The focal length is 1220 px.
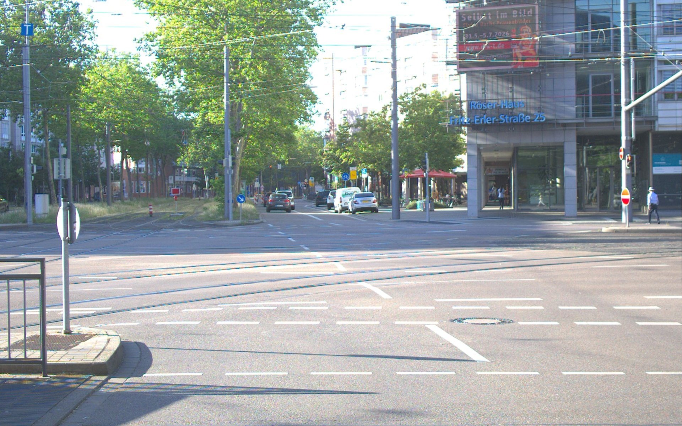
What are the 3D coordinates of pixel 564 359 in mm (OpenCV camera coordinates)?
(2113, 1404, 11385)

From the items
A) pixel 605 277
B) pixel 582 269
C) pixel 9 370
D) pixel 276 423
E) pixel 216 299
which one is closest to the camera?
pixel 276 423

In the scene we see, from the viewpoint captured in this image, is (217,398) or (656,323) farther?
(656,323)

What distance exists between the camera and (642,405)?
8880 millimetres

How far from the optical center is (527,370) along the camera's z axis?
10608 mm

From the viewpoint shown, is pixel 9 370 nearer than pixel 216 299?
Yes

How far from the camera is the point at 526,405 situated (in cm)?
878

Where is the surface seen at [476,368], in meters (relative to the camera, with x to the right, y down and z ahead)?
(1.22, 1.40, 10.76)

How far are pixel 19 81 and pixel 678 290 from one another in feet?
185

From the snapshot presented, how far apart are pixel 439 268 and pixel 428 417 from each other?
16025 mm

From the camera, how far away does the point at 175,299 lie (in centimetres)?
1807

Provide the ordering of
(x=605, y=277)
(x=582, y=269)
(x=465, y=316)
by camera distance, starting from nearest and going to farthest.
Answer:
(x=465, y=316)
(x=605, y=277)
(x=582, y=269)

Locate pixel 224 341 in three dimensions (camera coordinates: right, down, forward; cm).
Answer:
(-119, 137, 1269)

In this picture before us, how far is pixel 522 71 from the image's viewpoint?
6239 cm

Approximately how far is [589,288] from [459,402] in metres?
10.4

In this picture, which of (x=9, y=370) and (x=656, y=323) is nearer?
(x=9, y=370)

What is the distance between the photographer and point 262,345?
12400 mm

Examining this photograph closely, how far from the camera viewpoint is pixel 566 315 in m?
15.2

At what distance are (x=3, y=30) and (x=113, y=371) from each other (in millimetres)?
65055

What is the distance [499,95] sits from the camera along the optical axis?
211 feet

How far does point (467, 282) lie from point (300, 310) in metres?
5.03

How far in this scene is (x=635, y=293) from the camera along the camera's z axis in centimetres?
1816

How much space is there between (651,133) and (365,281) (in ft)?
160
